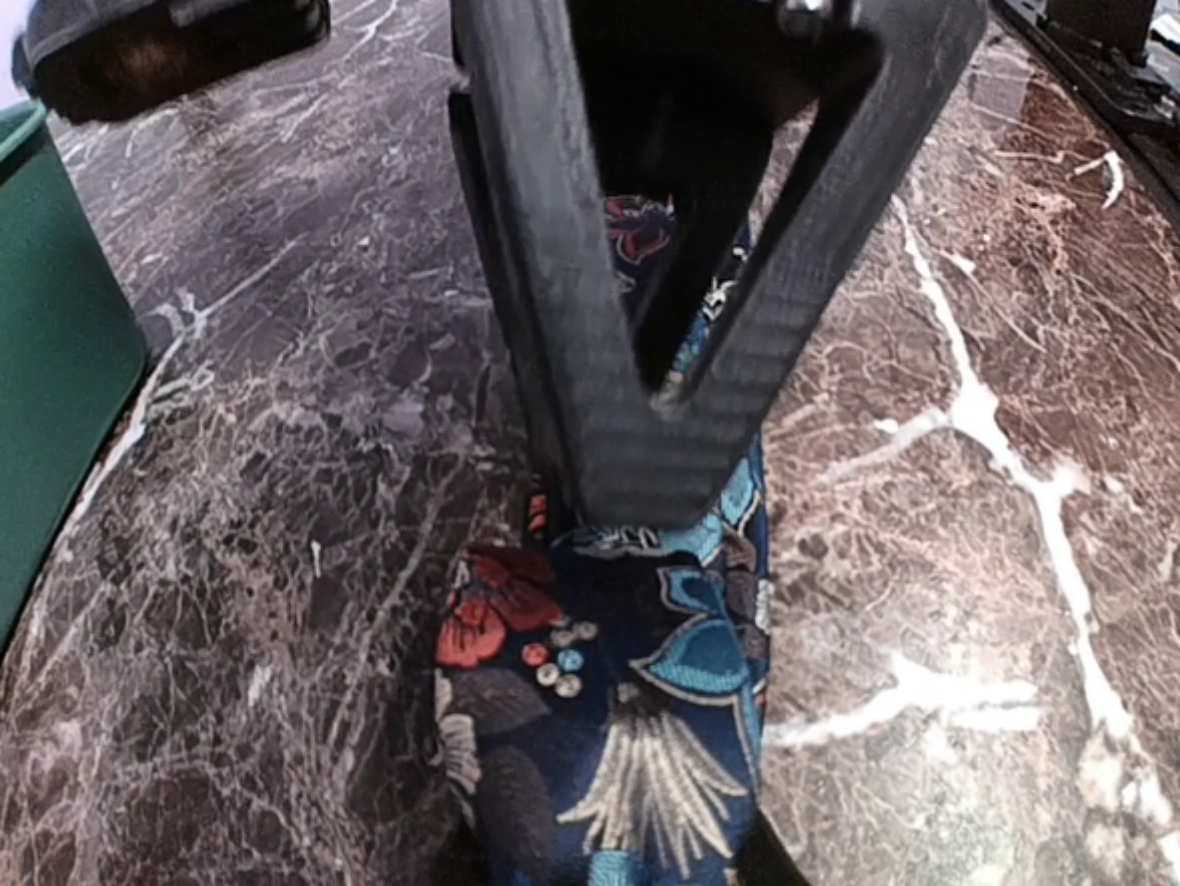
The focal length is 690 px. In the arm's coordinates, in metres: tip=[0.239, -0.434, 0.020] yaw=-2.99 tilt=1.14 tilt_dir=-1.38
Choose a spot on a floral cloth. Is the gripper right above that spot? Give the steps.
Floral cloth: pixel (604, 650)
Where the gripper would land: (610, 772)
Offset right in the picture ≈ 0.001 m
Offset up in the picture ≈ 0.008 m
Picture right, in the arm's axes = (cos(yaw), sin(yaw)) = (cos(-2.99), sin(-2.99)) = (-0.989, -0.151)
Picture up, in the arm's axes = (-sin(yaw), cos(yaw)) = (0.151, -0.989)
Move = offset right × picture right + offset up × picture up = 0.001 × (-0.989, -0.151) + 0.008 × (0.151, -0.989) = (0.000, -0.008) m
New position = tip + move = (0.239, -0.434) + (0.000, -0.008) = (0.239, -0.442) m
Length of the move = √(0.000² + (-0.008)²) = 0.008 m
Lined up (within 0.02 m)? 0.008 < 0.02, so yes
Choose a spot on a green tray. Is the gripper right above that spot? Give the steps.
Green tray: pixel (57, 343)
Where the gripper would land: (610, 772)
Offset right in the picture ≈ -0.134 m
Offset up in the picture ≈ 0.080 m
Picture right, in the arm's axes = (cos(yaw), sin(yaw)) = (cos(-2.99), sin(-2.99)) = (-0.989, -0.151)
Picture up, in the arm's axes = (-sin(yaw), cos(yaw)) = (0.151, -0.989)
Move = offset right × picture right + offset up × picture up = -0.134 × (-0.989, -0.151) + 0.080 × (0.151, -0.989) = (0.145, -0.059) m
New position = tip + move = (0.239, -0.434) + (0.145, -0.059) = (0.384, -0.493) m
Length of the move = √(0.145² + (-0.059)²) = 0.157 m
Lined up (within 0.02 m)? 0.157 ≥ 0.02, so no
